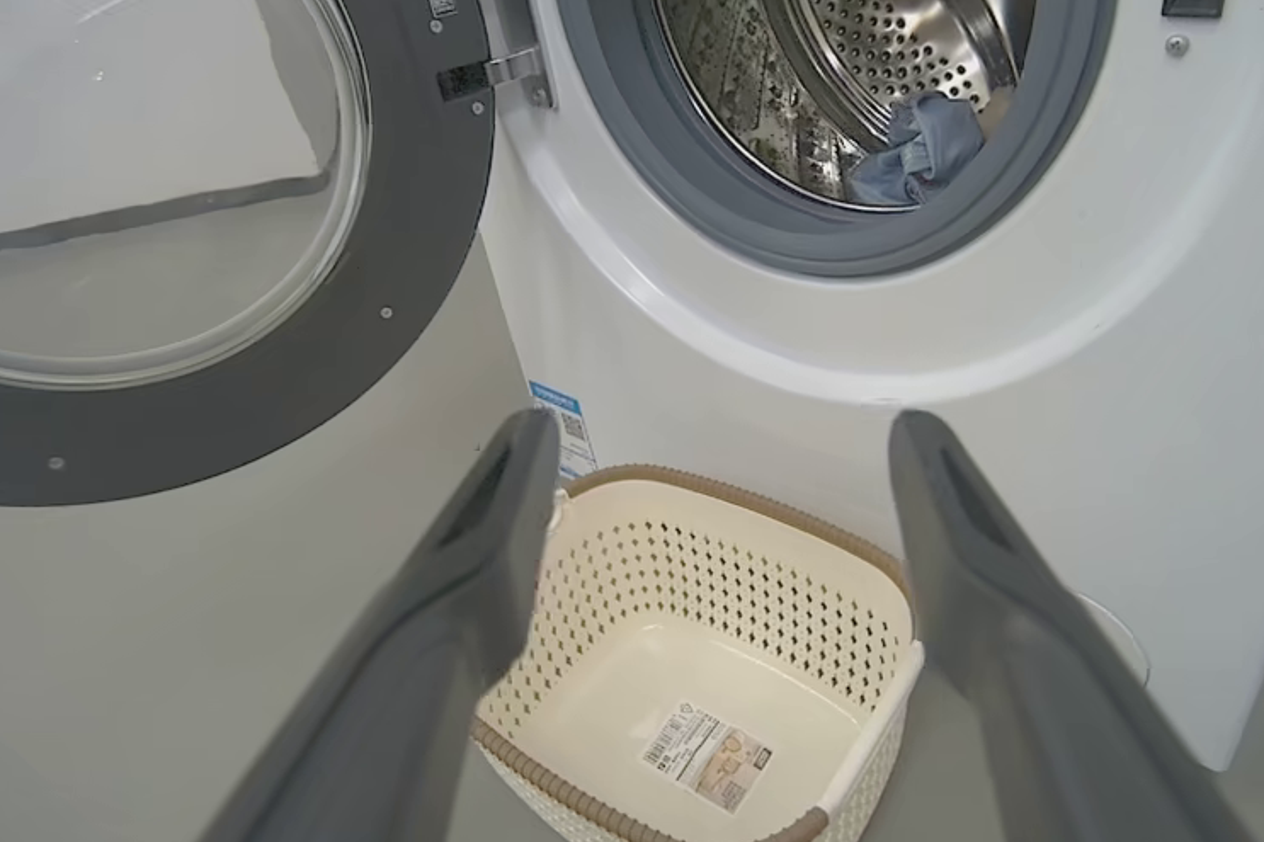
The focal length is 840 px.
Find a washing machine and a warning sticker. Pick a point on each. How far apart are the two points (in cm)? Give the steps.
Washing machine: pixel (897, 22), depth ~ 69.4 cm
Warning sticker: pixel (708, 754), depth ~ 53.7 cm
Offset across the image ~ 54.3 cm
Depth offset = 69.4 - 53.7 = 15.7 cm
Total distance = sqrt(offset across the image**2 + depth offset**2) = sqrt(54.3**2 + 15.7**2) = 56.5 cm
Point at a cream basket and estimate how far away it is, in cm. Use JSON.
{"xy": [723, 635], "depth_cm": 60.4}
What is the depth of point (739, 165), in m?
0.537
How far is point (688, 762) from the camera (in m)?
0.532
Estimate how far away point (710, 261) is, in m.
0.534
